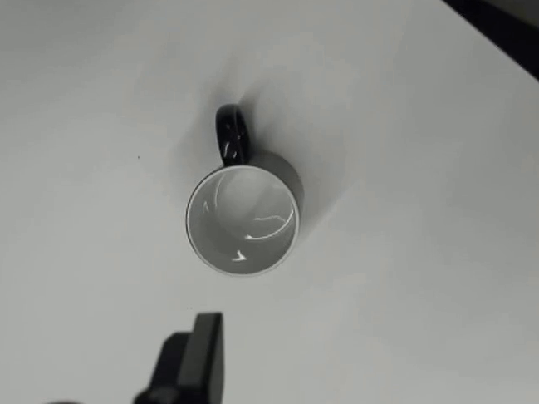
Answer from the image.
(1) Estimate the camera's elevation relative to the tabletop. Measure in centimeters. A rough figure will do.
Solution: ~52cm.
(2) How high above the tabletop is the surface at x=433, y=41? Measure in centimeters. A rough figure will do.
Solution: ~0cm.
